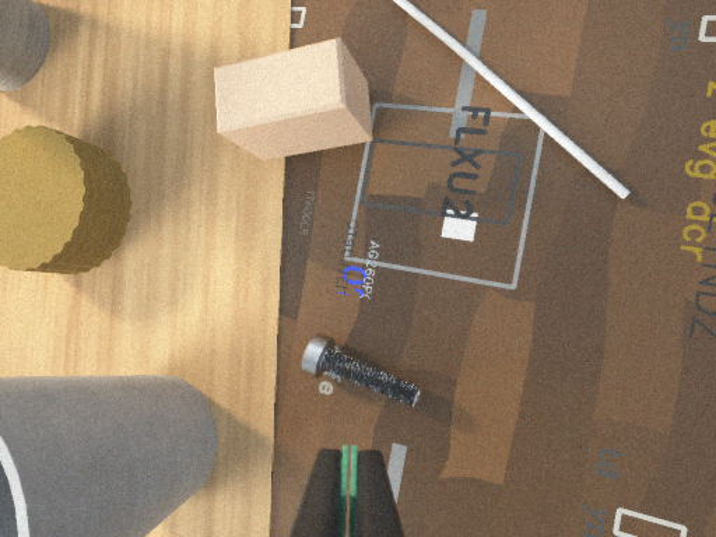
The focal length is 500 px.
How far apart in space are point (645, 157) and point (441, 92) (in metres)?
0.072

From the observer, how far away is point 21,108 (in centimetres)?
23.7

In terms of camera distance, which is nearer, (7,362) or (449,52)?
(449,52)

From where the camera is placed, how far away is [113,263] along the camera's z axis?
0.215 metres

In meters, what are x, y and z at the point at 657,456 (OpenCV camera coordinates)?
(0.093, 0.058, 0.153)

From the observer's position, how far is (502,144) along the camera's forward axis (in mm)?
174

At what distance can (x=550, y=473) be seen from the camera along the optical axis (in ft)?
0.530

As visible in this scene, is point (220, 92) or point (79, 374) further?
point (79, 374)

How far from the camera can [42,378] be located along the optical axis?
0.145 meters

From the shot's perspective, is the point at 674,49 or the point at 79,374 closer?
the point at 674,49

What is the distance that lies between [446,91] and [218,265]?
110 mm

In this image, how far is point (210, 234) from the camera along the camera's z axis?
0.665 ft

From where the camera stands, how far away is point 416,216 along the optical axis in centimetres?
18.0

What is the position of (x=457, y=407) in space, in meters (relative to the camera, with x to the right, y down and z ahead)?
(0.034, 0.048, 0.171)

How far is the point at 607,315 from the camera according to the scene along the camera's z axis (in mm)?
160

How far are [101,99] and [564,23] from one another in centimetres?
19.4

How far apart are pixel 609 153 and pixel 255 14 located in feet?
0.483
